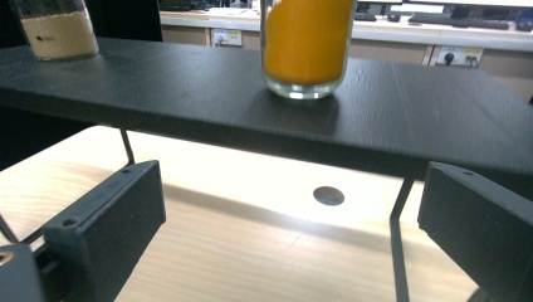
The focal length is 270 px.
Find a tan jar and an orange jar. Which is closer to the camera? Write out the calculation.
Tan jar: at (57, 28), depth ≈ 27.1 cm
Orange jar: at (307, 44), depth ≈ 17.5 cm
Compare the depths: 17.5 < 27.1
Closer to the camera: orange jar
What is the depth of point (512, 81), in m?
1.347
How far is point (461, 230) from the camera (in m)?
0.078
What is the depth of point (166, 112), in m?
0.173
